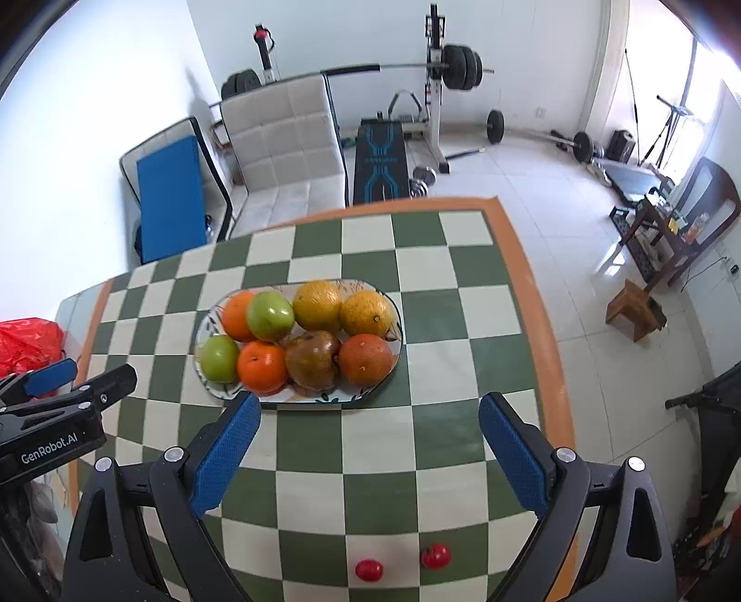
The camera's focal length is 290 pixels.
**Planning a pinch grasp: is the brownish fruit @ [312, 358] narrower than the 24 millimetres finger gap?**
No.

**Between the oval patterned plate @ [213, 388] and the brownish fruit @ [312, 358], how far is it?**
It's about 152 millimetres.

